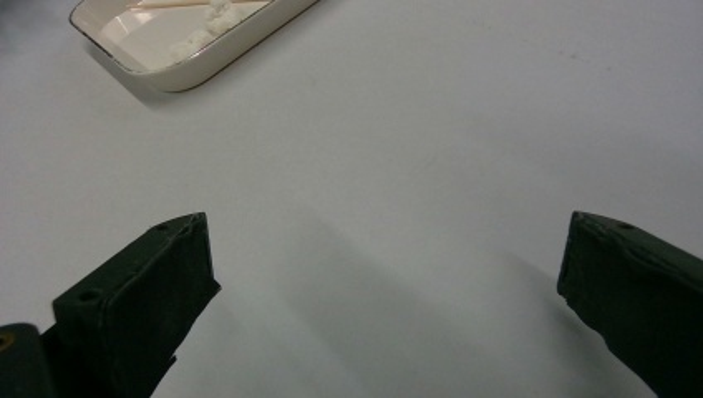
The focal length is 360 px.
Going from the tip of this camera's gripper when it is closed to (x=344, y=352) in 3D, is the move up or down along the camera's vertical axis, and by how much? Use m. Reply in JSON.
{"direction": "down", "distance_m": 0.037}

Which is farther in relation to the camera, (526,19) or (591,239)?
(526,19)

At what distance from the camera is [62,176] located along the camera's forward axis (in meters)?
0.177

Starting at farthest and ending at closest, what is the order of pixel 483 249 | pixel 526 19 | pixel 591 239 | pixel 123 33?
pixel 123 33 > pixel 526 19 > pixel 483 249 > pixel 591 239

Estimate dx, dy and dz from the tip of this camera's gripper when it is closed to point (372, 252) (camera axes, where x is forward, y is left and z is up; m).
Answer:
(0.009, 0.002, -0.010)

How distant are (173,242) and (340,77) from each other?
0.128 m

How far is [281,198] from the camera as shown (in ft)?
0.467

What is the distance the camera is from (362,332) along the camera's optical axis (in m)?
0.108

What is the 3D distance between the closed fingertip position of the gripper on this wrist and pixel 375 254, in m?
0.013

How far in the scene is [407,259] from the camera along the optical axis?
0.386 ft

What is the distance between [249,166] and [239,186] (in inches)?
0.42

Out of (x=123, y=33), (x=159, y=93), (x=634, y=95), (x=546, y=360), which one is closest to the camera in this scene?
(x=546, y=360)

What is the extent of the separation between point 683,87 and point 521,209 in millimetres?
84

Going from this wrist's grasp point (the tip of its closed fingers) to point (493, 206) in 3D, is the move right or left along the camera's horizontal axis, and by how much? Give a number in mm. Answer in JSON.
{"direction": "right", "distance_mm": 40}

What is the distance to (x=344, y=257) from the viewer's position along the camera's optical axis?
0.402 ft

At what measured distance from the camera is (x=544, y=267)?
0.108 metres

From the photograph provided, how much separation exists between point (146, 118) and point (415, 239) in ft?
0.518

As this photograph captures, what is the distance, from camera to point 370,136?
15.1 centimetres

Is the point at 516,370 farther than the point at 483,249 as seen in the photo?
No

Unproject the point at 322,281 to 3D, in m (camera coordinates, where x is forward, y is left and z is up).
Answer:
(0.119, 0.009, -0.027)

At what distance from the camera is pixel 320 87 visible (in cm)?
17.6

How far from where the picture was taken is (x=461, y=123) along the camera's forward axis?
145 millimetres

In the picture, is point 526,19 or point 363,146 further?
point 526,19

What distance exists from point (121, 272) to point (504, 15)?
0.643ft

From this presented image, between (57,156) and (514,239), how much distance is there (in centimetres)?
22.2

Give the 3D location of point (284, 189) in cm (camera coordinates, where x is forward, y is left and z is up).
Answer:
(14.4, 2.6, 0.4)

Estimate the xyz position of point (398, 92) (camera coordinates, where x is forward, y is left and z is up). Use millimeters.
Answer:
(163, -22, 49)
